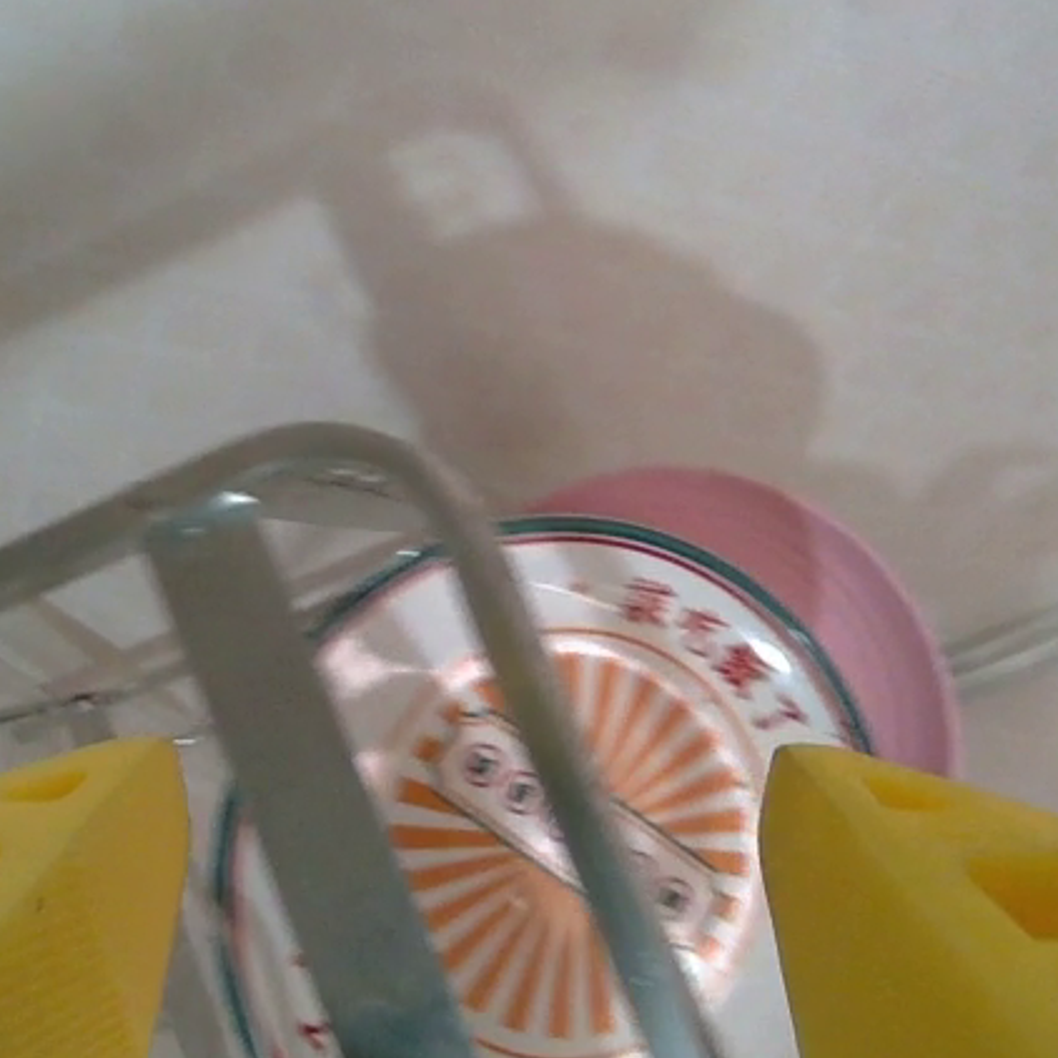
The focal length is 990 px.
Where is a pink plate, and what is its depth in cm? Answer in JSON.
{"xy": [816, 567], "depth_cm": 36.6}
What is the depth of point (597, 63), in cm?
42.7
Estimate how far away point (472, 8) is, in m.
0.404
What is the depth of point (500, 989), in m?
0.252
